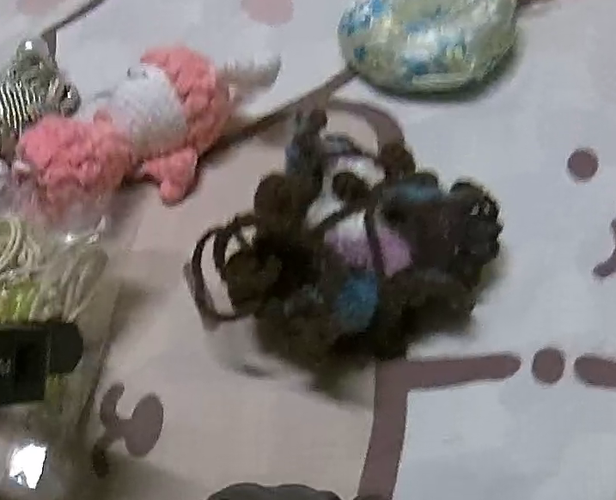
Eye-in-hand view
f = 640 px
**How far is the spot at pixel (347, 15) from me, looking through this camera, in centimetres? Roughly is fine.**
32 cm

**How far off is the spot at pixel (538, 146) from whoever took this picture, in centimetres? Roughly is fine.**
27 cm

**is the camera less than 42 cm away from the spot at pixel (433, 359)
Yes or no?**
yes

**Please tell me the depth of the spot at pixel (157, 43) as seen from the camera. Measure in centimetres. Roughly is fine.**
35 cm

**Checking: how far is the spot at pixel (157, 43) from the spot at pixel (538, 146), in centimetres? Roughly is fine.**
22 cm

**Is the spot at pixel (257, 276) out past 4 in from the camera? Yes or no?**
yes

